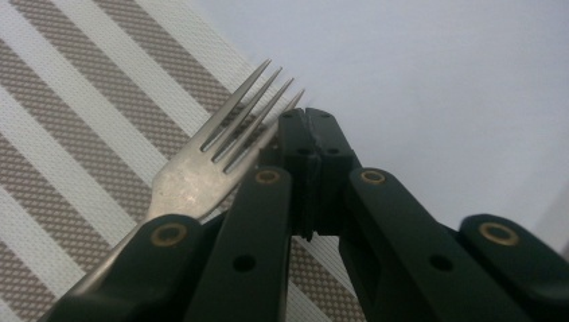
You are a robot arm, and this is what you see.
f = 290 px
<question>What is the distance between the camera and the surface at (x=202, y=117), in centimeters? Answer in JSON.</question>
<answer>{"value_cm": 11.0}</answer>
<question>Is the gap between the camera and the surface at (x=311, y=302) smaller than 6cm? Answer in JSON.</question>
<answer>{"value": false}</answer>
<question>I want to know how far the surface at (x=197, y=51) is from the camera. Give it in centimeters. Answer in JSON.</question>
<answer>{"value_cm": 11.4}</answer>
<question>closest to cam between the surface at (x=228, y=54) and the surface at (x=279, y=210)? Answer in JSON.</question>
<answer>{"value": "surface at (x=279, y=210)"}</answer>
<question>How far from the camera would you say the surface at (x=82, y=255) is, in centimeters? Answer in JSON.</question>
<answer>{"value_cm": 9.8}</answer>
